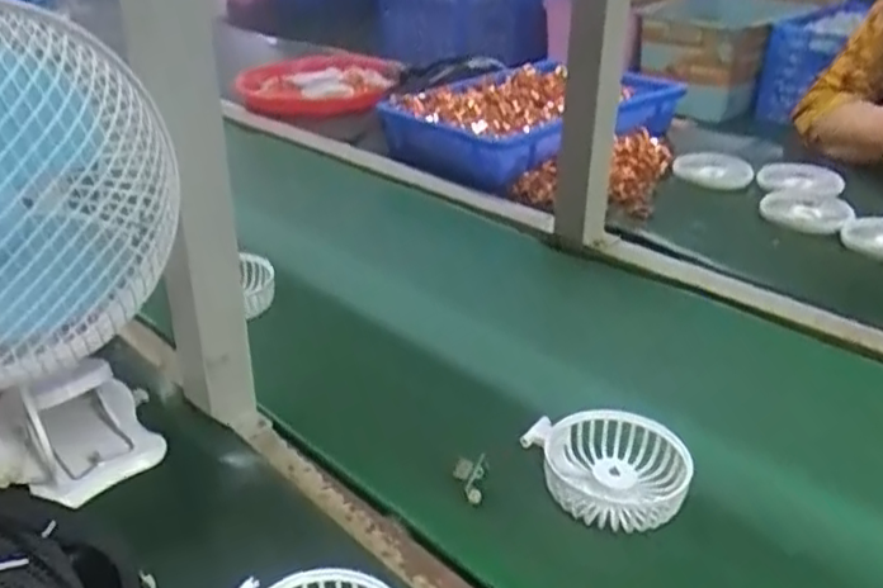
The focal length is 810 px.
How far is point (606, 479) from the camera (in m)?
0.511
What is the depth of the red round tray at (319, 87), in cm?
139.2
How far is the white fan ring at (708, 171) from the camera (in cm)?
95.7
